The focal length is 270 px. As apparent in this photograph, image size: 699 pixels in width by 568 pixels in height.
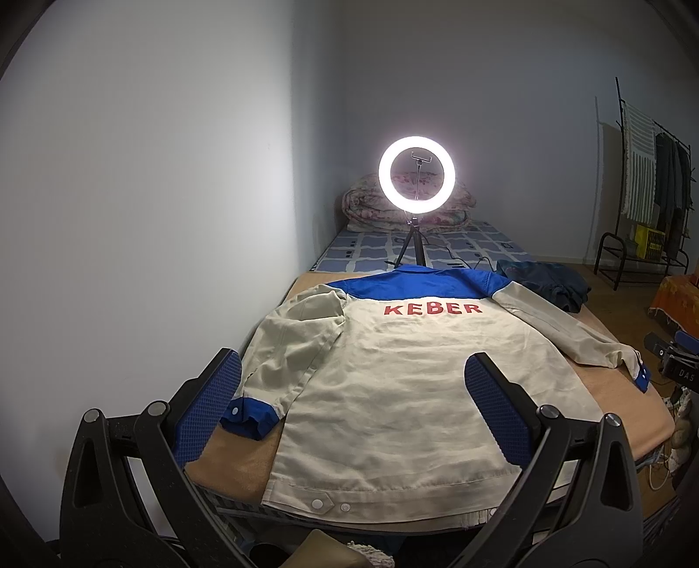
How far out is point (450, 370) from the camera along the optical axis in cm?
48.0

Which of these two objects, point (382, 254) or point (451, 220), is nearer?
point (382, 254)

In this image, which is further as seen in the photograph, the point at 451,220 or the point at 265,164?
the point at 451,220

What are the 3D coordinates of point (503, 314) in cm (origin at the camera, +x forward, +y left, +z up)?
(63.9, -40.7, -9.2)

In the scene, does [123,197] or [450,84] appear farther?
[450,84]

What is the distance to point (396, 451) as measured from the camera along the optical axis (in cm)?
34.0

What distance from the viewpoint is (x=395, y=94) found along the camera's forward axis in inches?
59.01

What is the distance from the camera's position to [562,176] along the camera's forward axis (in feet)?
5.256

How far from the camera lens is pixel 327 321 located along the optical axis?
0.589 m

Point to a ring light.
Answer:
(416, 176)

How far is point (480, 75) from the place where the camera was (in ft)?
4.491

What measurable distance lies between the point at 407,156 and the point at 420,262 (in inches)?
14.87

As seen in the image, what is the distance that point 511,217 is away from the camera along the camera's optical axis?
1.799m

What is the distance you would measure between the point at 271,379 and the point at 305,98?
2.974ft

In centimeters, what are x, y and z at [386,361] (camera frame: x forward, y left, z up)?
(52.2, -7.3, -16.4)

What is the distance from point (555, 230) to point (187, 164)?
2.478 metres

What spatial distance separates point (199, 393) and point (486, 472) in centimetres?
38.5

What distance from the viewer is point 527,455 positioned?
0.056 m
